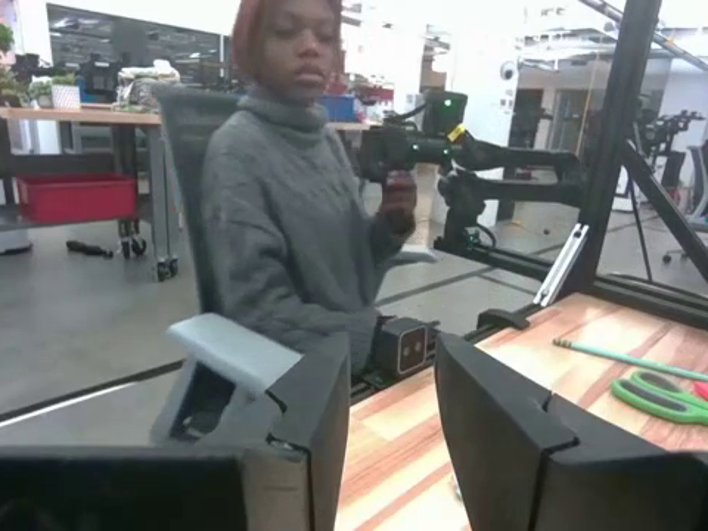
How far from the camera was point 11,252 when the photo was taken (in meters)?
3.29

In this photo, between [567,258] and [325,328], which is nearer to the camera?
[325,328]

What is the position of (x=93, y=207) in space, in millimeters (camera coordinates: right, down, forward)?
(-1252, -280, 2284)

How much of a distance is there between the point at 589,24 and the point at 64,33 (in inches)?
148.57

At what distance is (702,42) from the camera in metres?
3.58

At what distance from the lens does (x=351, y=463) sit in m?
0.36

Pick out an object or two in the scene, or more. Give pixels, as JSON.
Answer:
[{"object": "grey sweater", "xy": [295, 221]}]

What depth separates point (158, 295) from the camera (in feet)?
9.06

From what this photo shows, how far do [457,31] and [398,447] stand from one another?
4.08m

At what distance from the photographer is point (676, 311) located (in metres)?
0.68

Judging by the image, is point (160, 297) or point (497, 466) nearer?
point (497, 466)

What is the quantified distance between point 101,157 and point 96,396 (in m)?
1.27

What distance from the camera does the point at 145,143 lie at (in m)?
2.66

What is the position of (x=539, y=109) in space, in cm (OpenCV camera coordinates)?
(150.7, -126.6, 391.9)

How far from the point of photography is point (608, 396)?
0.48 metres

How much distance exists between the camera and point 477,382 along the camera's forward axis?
0.08m

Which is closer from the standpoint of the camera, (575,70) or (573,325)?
(573,325)

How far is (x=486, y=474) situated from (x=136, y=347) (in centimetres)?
235.6
